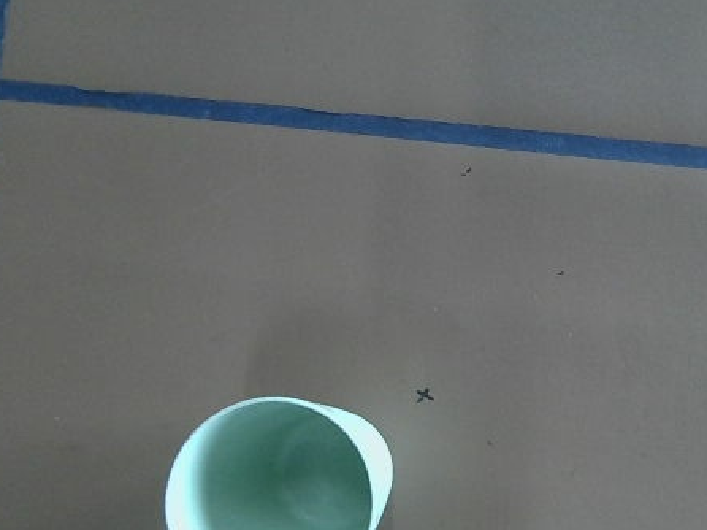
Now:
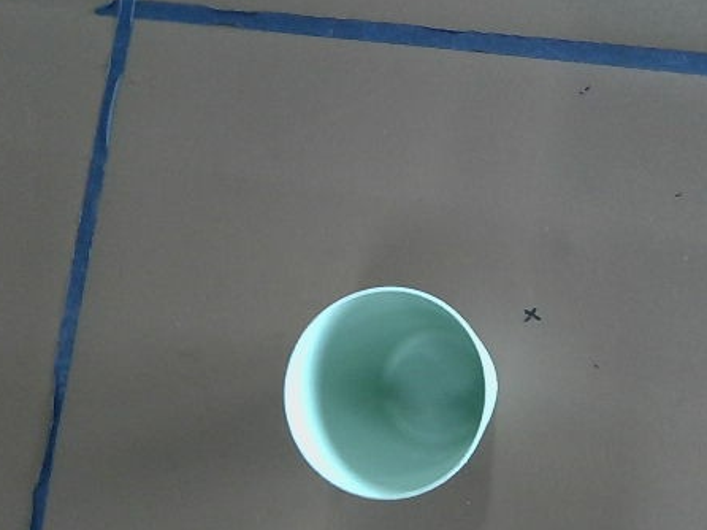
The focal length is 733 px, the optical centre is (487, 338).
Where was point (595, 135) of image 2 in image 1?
[478, 216]
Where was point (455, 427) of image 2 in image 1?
[353, 512]
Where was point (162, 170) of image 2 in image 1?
[33, 258]
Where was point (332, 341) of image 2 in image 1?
[215, 450]
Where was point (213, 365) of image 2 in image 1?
[97, 460]
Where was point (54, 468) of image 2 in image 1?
out of view
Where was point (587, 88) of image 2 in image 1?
[468, 169]
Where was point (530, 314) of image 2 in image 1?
[422, 395]
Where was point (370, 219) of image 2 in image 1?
[256, 304]
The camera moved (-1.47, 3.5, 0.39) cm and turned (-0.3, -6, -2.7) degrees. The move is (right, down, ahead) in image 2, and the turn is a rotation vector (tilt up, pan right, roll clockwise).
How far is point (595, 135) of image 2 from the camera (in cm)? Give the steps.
Match in image 1: (478, 216)
Lens distortion: small
With the camera's turn undone = (478, 216) rotated by (0.3, 6, 2.7) degrees = (561, 213)
Parallax in y = 213 - 135 = 78 px
Pixels from centre = 213 - 338 = -125 px
Depth = (focal length × move down - pixels from centre × move ahead) / parallax = (733 × 3.5 - (-125) × 0.39) / 78 = (2565.5 - (-48.75)) / 78 = 2614.25 / 78 = 33.5 cm
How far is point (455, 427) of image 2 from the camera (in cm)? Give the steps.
Match in image 1: (353, 512)
Lens distortion: small
With the camera's turn undone = (353, 512) rotated by (0.3, 6, 2.7) degrees = (423, 501)
Parallax in y = 501 - 427 = 74 px
Pixels from centre = 501 - 338 = 163 px
Depth = (focal length × move down - pixels from centre × move ahead) / parallax = (733 × 3.5 - 163 × 0.39) / 74 = (2565.5 - 63.57) / 74 = 2501.93 / 74 = 33.8 cm
